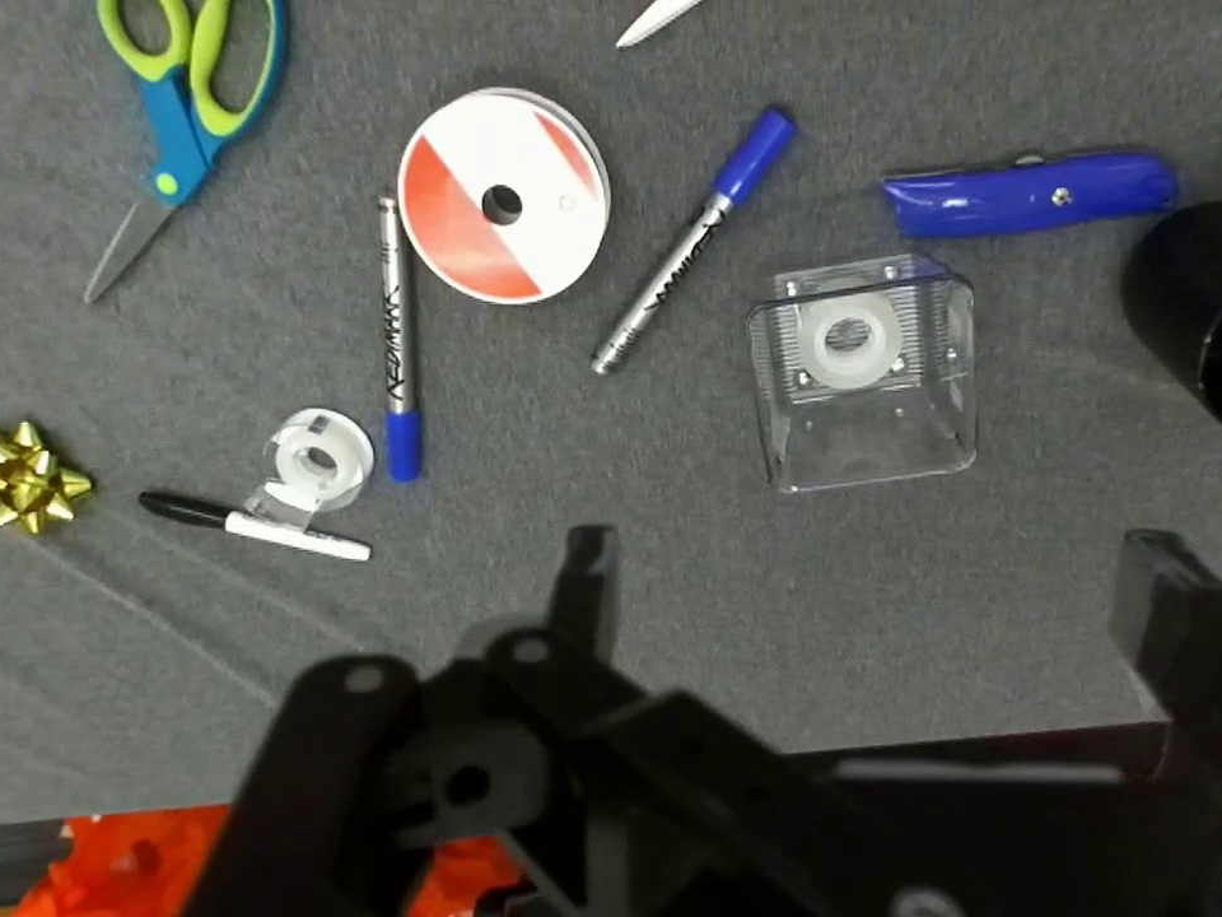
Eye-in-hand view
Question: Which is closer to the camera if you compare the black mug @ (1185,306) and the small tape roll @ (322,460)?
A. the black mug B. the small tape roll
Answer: A.

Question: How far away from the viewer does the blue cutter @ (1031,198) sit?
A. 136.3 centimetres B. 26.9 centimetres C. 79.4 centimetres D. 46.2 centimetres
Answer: D.

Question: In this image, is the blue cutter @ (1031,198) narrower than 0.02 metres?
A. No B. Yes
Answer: A.

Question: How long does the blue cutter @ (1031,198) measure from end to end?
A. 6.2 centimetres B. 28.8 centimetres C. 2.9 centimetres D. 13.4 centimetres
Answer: D.

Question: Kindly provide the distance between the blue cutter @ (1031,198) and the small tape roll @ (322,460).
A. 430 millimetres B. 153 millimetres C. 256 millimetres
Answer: A.

